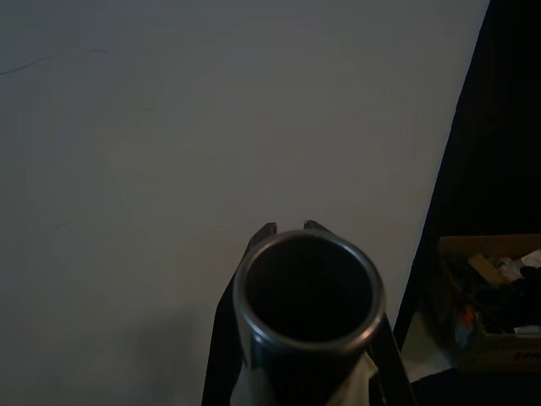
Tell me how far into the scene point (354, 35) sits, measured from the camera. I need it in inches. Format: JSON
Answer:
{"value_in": 10.6}
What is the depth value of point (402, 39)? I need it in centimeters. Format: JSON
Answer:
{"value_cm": 28.1}
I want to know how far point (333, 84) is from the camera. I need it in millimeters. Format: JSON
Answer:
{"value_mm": 290}
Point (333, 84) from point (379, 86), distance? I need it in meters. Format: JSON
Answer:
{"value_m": 0.046}
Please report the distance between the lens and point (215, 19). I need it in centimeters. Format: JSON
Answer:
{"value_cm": 23.7}
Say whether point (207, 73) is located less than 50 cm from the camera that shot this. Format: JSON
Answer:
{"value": true}
